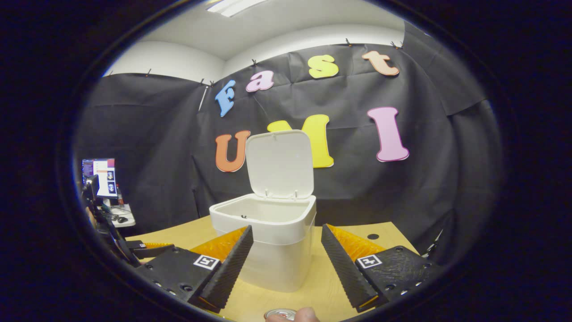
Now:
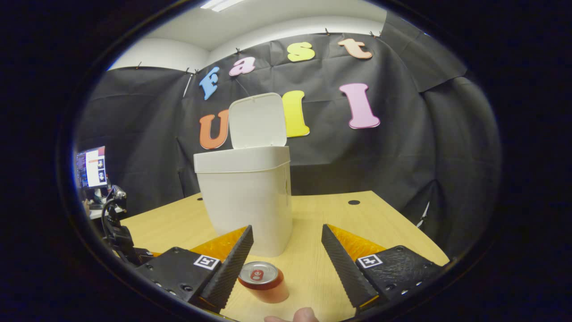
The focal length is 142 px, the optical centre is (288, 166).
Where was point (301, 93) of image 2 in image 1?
[325, 117]
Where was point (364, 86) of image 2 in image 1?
[394, 110]
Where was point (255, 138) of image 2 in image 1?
[278, 183]
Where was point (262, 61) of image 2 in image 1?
[281, 77]
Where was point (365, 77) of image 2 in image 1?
[393, 98]
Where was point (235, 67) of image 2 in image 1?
[252, 82]
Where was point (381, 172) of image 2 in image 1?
[403, 206]
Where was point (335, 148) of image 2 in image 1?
[360, 181]
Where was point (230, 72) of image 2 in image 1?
[247, 88]
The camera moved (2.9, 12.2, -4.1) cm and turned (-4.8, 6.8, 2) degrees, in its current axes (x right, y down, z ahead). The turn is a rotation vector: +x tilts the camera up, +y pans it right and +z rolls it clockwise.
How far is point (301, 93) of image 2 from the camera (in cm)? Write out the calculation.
Same point in image 1: (325, 117)
Lens distortion: too large to triangulate
Estimated depth ≈ 71.7 cm
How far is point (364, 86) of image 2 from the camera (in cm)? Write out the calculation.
Same point in image 1: (394, 110)
Lens distortion: too large to triangulate
Estimated depth ≈ 58.0 cm
